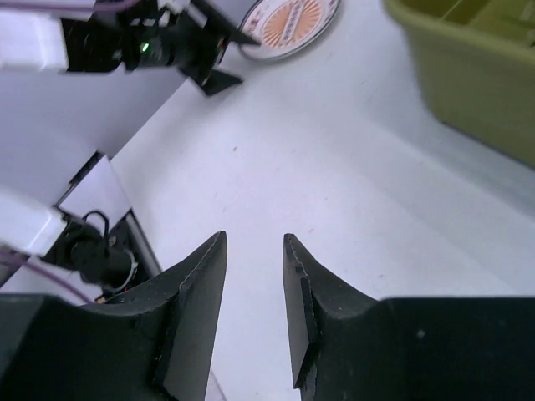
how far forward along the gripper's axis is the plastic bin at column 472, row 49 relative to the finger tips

0.141 m ahead.

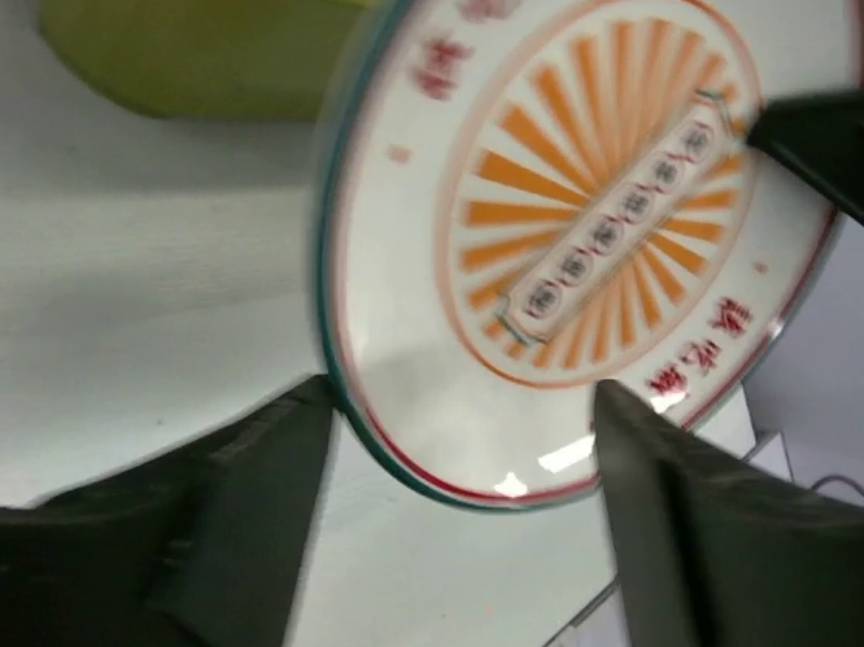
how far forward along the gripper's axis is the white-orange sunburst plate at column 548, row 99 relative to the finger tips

0.066 m ahead.

